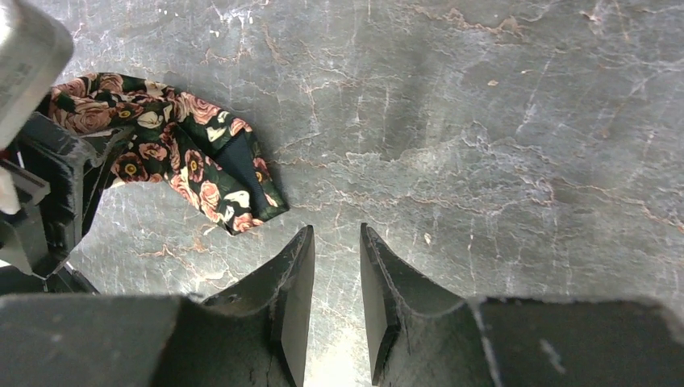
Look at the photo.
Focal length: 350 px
Distance (the spot at [163, 70], the spot at [203, 115]) (cm): 7.0
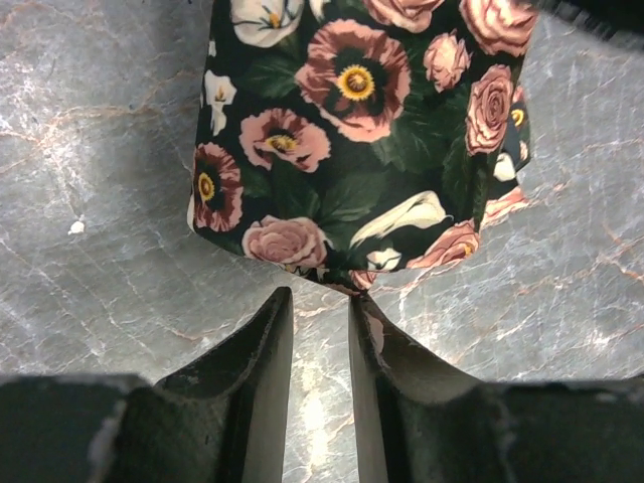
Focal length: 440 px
Distance (the spot at [21, 143], the spot at [315, 60]) (cm): 8.6
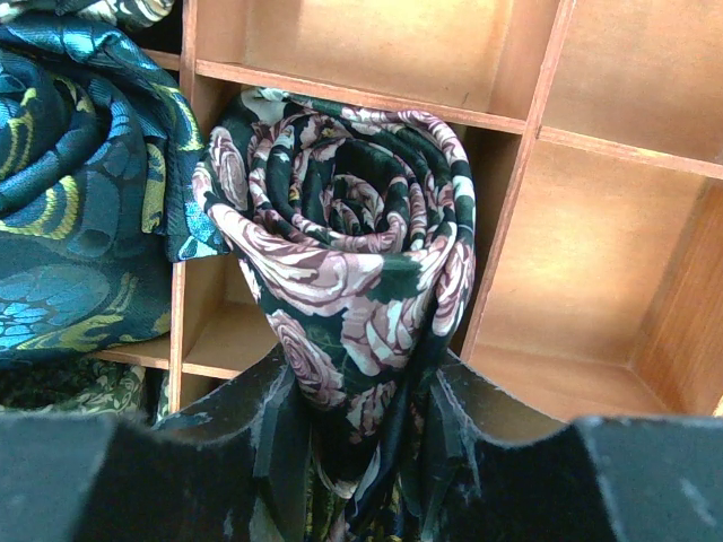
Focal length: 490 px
Distance (the spot at [174, 66], the wooden tray at pixel [671, 328]) (cm): 18.1
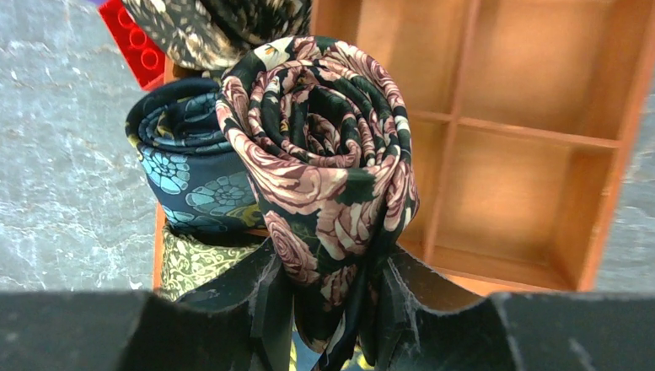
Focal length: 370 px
Distance (the spot at [188, 138], the box at pixel [532, 184]) (cm): 20.9
